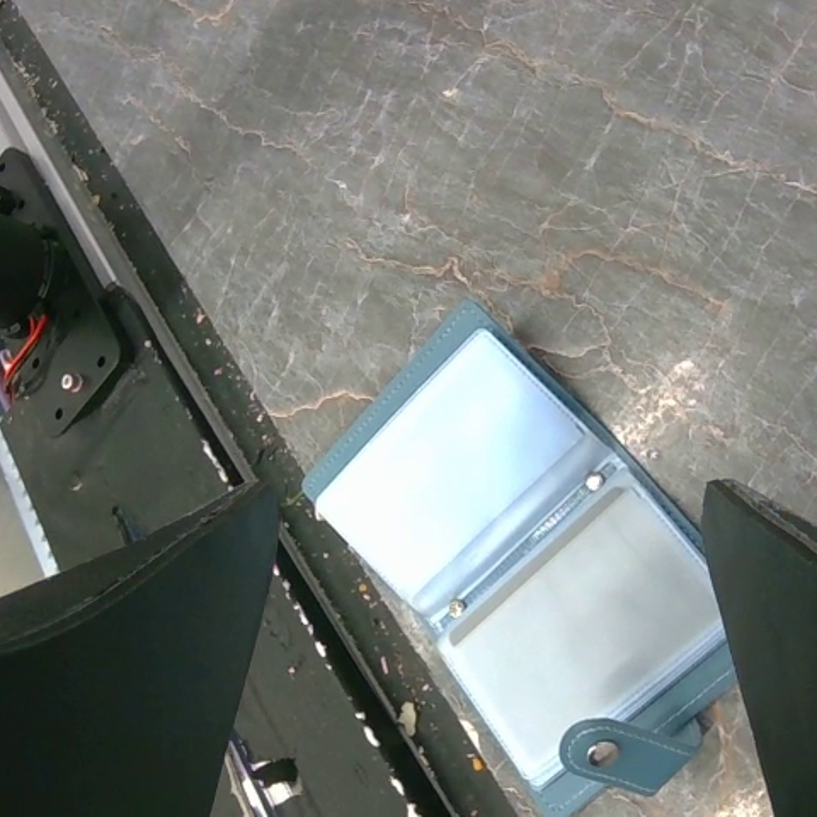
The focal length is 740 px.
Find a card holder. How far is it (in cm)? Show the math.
Location: (485, 494)
Edges: (398, 378), (687, 759)
Size in pixels = sqrt((687 - 398)**2 + (759 - 378)**2) = 478 px
Physical size ~ 15.9 cm
Depth = focal length * physical size / size in pixels = 740 * 15.9 / 478 = 24.6 cm
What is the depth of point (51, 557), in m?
0.387
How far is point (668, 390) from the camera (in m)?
0.259
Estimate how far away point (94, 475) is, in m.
0.379
